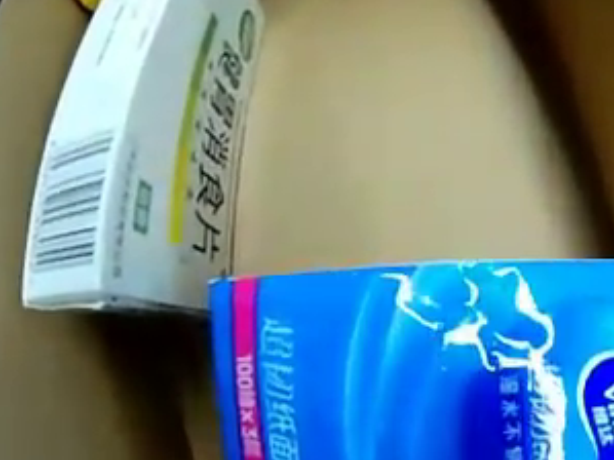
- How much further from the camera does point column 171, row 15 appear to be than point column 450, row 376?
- 3.7 centimetres.
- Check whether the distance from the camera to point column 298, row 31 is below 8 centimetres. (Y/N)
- N.
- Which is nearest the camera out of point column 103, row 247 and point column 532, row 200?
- Point column 103, row 247.
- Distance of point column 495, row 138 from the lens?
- 12.7 centimetres.
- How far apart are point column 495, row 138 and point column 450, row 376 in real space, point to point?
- 9.2 centimetres.
